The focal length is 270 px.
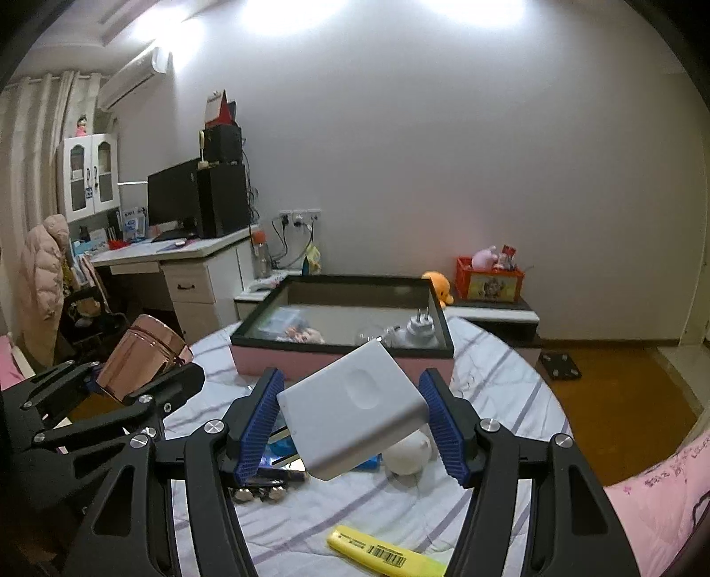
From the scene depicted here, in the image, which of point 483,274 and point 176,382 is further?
point 483,274

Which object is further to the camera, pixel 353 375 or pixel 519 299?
pixel 519 299

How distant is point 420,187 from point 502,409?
1.215m

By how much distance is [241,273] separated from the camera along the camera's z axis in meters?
1.311

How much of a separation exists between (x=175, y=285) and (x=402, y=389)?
1.308 metres

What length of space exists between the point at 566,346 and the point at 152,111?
3380 millimetres

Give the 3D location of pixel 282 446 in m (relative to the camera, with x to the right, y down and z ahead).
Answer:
(-0.063, 0.132, 0.226)

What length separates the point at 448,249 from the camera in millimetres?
1342

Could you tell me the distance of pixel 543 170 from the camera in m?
1.046

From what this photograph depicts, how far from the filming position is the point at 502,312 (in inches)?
43.18

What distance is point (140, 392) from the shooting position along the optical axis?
96 millimetres

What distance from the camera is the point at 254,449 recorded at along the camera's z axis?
7.3cm

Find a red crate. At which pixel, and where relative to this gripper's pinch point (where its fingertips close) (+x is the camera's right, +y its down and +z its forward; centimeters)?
(490,277), offset (65.5, -16.4, 102.1)

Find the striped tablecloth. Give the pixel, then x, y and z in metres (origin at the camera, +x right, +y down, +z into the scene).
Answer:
(488,399), at (0.162, 0.110, 0.276)

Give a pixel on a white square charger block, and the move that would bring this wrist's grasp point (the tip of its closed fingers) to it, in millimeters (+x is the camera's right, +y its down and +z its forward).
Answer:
(355, 408), offset (1, 0, -38)

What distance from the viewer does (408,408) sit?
88 millimetres

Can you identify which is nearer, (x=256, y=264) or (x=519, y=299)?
(x=519, y=299)

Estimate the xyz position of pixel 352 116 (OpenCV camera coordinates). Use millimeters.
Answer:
(17, -935, 1136)

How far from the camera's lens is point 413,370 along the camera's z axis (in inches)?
11.76

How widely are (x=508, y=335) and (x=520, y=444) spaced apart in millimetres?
1232

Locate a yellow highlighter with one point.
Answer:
(381, 551)
